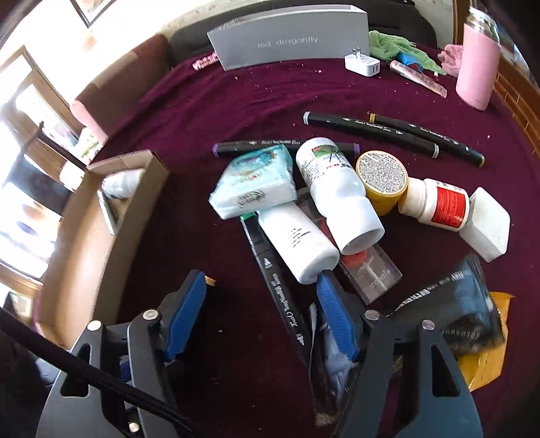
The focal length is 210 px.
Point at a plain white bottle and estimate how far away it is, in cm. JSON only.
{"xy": [297, 245], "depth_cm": 11.5}
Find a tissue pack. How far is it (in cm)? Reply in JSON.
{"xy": [253, 185], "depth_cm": 13.1}
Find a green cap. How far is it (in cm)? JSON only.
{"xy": [276, 280], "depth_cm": 13.0}
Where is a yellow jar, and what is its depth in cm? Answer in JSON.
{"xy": [383, 179], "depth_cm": 11.9}
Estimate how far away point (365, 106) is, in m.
0.20
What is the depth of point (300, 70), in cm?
27.0
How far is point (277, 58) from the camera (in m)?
0.29
